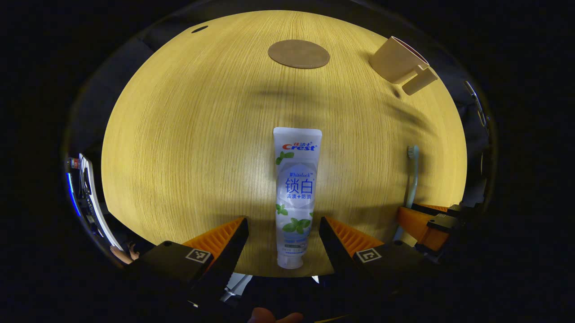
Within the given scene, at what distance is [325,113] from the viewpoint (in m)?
0.156

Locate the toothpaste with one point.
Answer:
(294, 202)

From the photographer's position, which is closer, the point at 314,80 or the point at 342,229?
the point at 342,229

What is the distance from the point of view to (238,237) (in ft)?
0.367

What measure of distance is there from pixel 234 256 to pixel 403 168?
0.246 metres

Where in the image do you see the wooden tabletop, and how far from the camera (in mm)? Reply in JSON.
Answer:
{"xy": [179, 134], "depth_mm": 142}

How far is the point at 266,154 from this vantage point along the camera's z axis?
5.93 inches

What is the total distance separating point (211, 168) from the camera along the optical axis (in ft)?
0.479

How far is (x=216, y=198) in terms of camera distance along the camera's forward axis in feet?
0.481

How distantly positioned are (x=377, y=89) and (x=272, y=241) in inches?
11.35

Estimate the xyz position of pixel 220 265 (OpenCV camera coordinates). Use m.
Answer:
(-0.044, 0.076, 0.066)

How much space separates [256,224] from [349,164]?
5.28 inches

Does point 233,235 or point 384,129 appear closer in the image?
point 233,235

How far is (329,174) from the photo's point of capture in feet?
0.513

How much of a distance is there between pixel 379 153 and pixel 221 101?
0.214 metres

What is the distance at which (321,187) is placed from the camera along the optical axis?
0.511ft

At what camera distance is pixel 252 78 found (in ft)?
0.487

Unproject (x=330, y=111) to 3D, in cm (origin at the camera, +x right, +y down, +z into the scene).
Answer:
(5.3, -7.3, 15.6)
